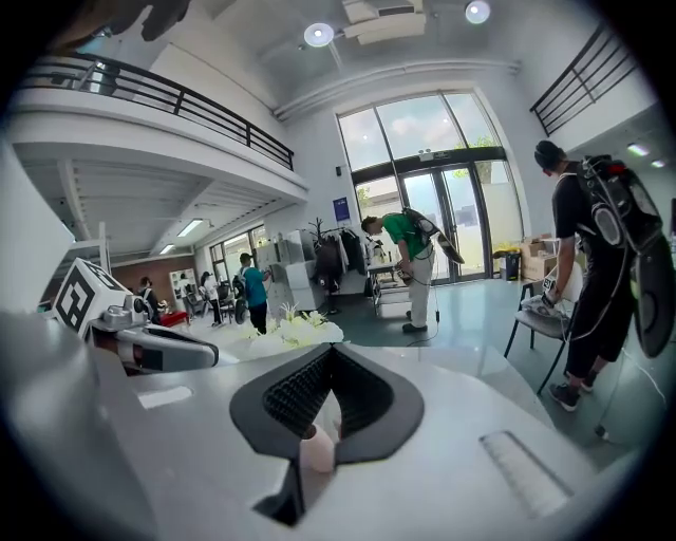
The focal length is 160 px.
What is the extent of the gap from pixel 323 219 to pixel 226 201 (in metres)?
2.089

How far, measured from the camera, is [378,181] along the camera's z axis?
9.946ft

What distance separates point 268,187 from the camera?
2320mm

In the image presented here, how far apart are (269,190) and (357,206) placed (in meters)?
1.704

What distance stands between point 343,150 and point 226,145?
2.331 meters

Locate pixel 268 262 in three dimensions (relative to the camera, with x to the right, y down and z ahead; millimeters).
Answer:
(-1466, -124, 3355)

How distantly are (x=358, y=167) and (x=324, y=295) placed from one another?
9.371 feet

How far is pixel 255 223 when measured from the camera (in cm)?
402.9

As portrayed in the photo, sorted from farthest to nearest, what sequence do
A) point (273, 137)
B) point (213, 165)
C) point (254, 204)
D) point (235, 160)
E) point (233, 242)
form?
point (233, 242) → point (254, 204) → point (273, 137) → point (235, 160) → point (213, 165)

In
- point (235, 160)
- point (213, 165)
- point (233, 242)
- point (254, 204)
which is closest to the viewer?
point (213, 165)

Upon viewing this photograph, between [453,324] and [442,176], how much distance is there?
271.8 cm

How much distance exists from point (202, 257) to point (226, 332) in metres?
2.941

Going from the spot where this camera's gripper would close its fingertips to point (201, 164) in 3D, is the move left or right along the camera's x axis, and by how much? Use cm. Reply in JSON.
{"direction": "left", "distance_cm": 142.5}

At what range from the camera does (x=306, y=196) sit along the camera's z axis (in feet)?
10.933

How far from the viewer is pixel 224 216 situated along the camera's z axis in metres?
3.478

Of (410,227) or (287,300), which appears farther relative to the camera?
(287,300)

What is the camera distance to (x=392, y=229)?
1567 mm

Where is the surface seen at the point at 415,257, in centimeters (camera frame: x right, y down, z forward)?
(82.1, -11.3, 154.8)

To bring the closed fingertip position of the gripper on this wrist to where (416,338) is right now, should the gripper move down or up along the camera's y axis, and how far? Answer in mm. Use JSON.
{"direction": "down", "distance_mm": 721}

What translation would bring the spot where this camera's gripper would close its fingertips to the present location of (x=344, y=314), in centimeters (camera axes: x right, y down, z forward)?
(15.9, 72.9, 254.4)

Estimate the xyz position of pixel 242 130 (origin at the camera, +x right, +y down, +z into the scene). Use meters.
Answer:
(-1.584, -2.338, 1.985)

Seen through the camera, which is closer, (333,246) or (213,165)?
(213,165)

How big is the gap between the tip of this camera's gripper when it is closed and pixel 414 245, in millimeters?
1669

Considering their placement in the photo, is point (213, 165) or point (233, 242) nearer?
point (213, 165)

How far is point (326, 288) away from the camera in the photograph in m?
2.696

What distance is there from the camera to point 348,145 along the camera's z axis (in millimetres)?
3061

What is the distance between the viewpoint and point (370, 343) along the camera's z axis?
1.709 meters
